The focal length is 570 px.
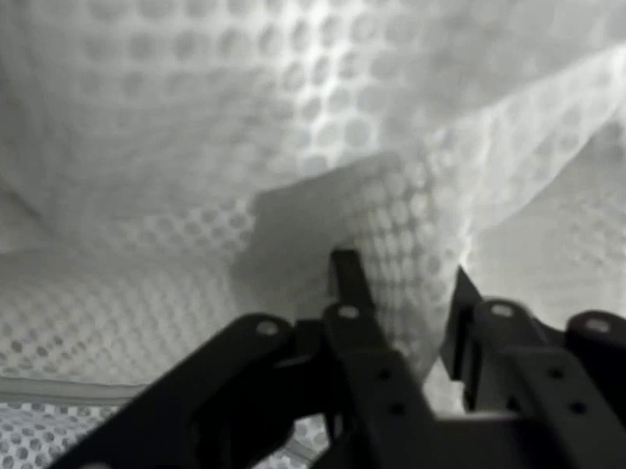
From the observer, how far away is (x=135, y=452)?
0.282 feet

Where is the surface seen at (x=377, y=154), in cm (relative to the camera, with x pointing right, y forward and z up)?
(1.5, 13.3, 1.9)

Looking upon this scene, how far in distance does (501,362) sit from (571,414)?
2.2 centimetres

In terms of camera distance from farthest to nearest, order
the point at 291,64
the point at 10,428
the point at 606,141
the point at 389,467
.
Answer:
1. the point at 10,428
2. the point at 606,141
3. the point at 291,64
4. the point at 389,467

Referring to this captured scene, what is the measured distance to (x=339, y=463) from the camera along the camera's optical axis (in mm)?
87

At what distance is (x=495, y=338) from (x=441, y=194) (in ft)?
0.109

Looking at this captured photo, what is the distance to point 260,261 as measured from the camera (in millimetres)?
163

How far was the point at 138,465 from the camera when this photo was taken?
8.4 centimetres

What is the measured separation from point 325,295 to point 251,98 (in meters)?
0.073

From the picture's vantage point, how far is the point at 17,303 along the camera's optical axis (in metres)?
0.164

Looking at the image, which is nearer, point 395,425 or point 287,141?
point 395,425

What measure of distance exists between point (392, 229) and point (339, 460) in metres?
0.063

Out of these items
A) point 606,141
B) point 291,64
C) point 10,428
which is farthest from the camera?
point 10,428

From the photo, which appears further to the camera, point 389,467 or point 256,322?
point 256,322

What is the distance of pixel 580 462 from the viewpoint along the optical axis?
0.252ft

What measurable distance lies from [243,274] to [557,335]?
84 mm

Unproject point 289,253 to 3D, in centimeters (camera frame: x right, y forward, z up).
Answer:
(-0.7, 16.1, -0.5)

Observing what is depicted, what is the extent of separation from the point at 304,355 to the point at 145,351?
7.2 centimetres

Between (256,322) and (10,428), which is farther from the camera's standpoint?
(10,428)

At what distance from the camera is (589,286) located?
0.170m

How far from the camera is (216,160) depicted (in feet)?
0.414

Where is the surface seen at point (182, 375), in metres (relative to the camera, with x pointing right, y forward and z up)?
(-0.024, 0.105, -0.026)

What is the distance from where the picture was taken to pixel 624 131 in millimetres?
145
